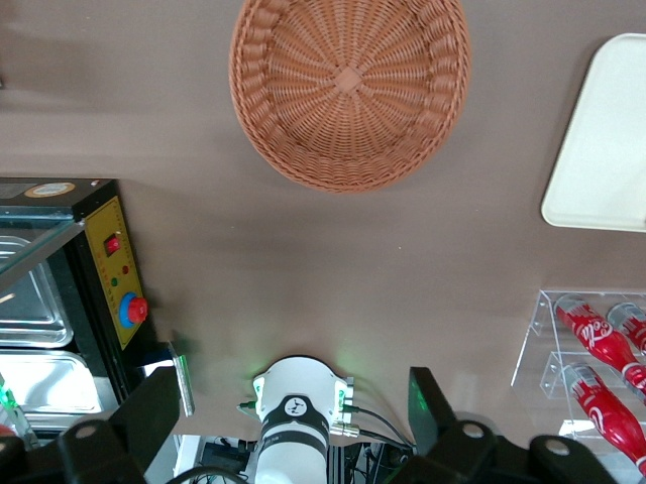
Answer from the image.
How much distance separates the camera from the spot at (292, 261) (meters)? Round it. Its depth is about 0.66 meters.
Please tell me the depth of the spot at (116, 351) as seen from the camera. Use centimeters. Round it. The camera is 61 centimeters from the spot at (116, 351).
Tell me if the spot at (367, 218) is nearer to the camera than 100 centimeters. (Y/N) Y.
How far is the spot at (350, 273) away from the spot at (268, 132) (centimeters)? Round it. Roughly 27 centimeters.
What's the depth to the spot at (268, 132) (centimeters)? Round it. I'd say 53 centimeters.
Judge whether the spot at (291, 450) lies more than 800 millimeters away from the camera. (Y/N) N.
